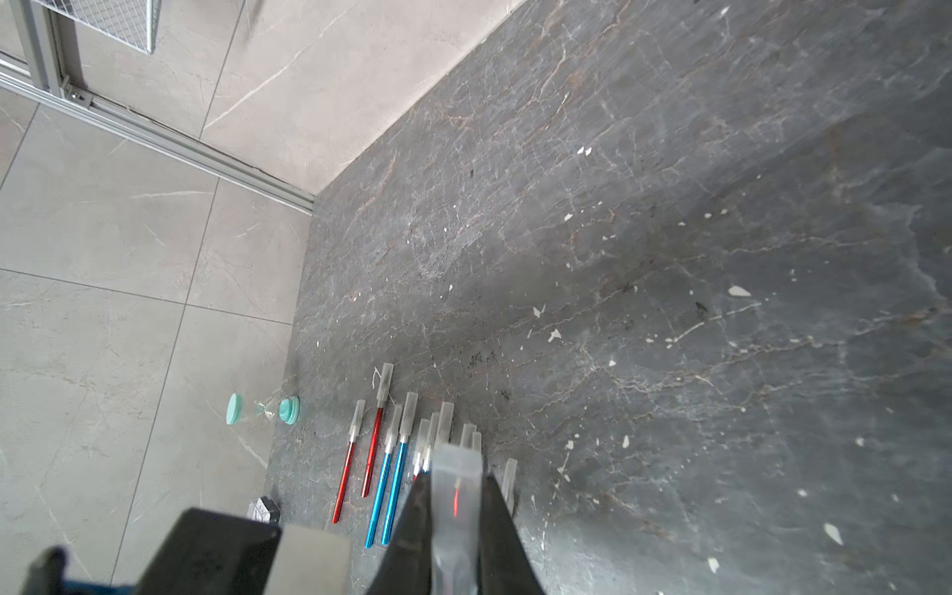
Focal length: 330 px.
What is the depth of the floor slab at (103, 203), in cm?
55.7
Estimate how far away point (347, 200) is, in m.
0.613
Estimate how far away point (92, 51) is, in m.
0.506
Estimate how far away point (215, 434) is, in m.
0.634
